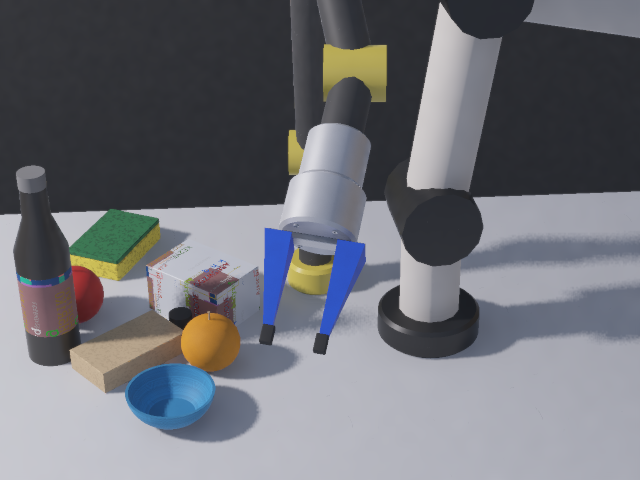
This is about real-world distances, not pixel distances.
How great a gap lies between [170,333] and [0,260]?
31.4cm

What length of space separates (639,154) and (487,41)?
2.817 ft

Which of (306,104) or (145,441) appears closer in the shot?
(145,441)

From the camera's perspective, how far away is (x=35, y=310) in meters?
1.44

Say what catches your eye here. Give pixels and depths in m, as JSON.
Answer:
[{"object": "box", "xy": [127, 350], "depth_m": 1.455}, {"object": "bowl", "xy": [170, 395], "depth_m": 1.418}]

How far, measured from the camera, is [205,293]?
4.908 feet

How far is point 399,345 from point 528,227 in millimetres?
337

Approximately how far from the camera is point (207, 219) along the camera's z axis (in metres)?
1.75

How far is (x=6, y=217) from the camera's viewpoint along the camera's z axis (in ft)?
5.79

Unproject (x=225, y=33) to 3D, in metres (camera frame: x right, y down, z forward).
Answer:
(-0.141, -0.308, 1.954)

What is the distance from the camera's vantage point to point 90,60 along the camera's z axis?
1.96 metres

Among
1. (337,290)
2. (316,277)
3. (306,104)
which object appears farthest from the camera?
(316,277)

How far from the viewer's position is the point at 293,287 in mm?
1600

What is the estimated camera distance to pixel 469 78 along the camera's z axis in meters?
1.33

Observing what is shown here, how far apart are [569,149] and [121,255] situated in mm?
812

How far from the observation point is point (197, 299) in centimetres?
150.9

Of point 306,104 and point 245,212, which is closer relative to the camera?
point 306,104

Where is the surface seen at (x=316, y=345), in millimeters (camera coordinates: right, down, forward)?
(-3, 88, 1092)
